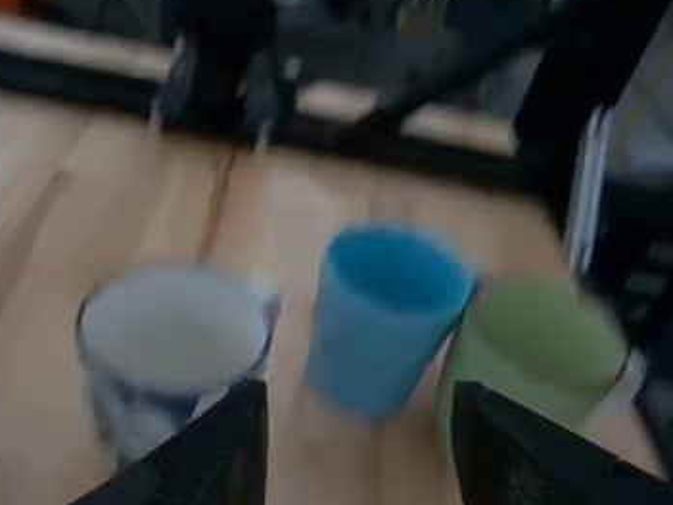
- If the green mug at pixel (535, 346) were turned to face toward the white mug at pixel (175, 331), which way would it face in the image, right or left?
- Left
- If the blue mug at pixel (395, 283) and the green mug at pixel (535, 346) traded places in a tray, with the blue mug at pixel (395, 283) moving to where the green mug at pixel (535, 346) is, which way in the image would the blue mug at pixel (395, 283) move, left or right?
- Right
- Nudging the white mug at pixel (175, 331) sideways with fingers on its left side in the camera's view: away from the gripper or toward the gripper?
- Toward the gripper
